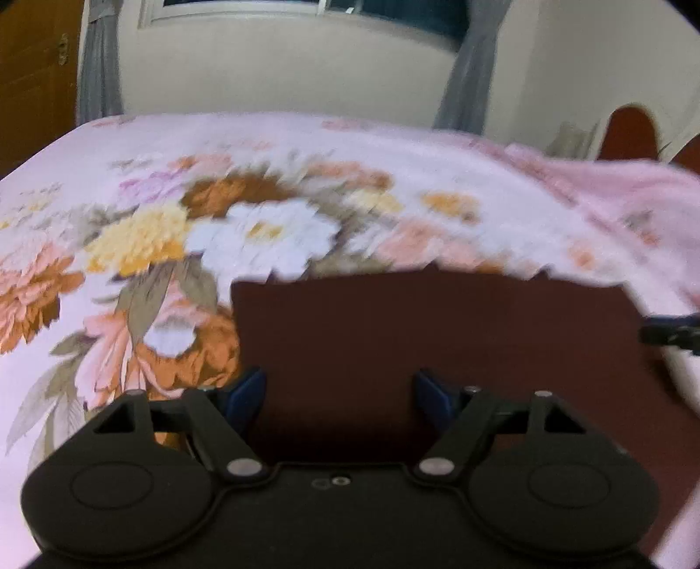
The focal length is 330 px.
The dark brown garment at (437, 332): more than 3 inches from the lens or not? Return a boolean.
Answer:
True
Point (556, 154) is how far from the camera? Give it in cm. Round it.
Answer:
Roughly 123 centimetres.
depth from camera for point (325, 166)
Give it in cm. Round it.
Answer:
Roughly 43 centimetres.
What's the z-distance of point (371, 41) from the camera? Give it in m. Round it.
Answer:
Roughly 1.22 metres.
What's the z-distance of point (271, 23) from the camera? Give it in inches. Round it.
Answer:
Roughly 42 inches.
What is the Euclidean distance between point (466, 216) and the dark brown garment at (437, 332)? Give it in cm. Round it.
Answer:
Roughly 26 centimetres.
